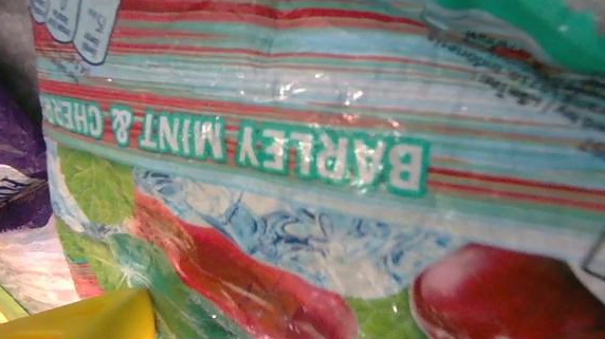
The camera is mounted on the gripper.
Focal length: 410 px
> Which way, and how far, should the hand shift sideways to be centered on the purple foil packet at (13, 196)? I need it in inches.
Left by 4.2 in
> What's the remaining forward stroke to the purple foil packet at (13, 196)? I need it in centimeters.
5.3 cm
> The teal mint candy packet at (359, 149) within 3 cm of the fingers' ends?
No
